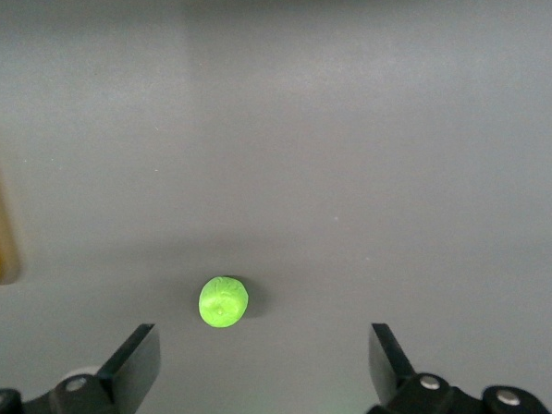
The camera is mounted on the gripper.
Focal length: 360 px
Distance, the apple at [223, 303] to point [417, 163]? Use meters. ~0.366 m
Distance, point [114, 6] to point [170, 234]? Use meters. ~0.342 m
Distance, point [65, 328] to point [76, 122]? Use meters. ~0.356 m
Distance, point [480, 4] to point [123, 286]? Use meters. ~0.695 m
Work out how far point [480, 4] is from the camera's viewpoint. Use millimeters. ~496 mm
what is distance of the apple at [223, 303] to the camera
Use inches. ~21.2 in
